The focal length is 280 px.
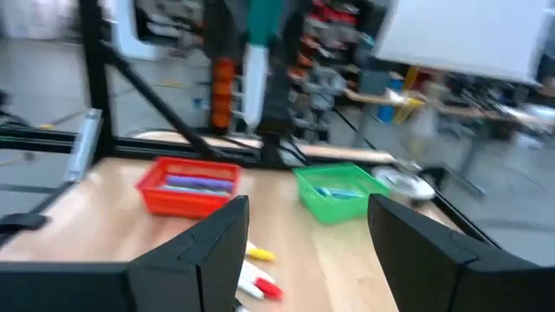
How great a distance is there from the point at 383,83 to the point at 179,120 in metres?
1.967

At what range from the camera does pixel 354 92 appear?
7.273 ft

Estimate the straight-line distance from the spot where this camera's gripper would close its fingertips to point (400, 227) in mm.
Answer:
37

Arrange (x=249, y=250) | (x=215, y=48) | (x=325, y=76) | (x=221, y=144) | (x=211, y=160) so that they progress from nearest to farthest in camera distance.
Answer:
(x=215, y=48) < (x=249, y=250) < (x=211, y=160) < (x=221, y=144) < (x=325, y=76)

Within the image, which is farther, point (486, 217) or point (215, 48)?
point (486, 217)

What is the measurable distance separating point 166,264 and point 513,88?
581.6cm

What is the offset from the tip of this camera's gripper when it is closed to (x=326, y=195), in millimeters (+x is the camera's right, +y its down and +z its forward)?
(82, 56, 438)

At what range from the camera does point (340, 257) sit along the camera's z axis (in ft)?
1.377

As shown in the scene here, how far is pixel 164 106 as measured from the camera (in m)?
0.576

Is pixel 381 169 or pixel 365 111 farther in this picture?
pixel 365 111

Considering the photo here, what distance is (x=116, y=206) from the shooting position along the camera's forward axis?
0.458m

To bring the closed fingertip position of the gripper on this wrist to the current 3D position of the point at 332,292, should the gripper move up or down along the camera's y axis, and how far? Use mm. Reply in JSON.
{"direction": "down", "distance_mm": 156}

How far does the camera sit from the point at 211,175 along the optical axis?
534 millimetres

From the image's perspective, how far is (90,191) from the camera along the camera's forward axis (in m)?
0.482

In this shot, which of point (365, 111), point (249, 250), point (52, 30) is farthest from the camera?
point (52, 30)

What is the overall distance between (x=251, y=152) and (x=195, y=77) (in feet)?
7.063

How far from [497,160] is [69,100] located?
531.0 centimetres

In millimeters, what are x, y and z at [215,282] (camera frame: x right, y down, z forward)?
(-16, 31, 69)

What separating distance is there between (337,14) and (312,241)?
1.089 ft

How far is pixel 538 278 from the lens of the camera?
0.141 ft

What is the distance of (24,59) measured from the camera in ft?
14.552

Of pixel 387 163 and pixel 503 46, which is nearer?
pixel 503 46

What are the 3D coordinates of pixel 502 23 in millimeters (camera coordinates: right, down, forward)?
(331, -198, 411)

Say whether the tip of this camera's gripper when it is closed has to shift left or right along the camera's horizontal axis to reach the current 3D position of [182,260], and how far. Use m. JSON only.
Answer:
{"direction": "left", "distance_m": 0.031}

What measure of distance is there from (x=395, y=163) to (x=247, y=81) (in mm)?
676

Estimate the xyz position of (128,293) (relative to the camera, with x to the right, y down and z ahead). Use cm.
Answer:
(-2.0, 1.8, 3.6)

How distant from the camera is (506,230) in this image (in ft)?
7.008
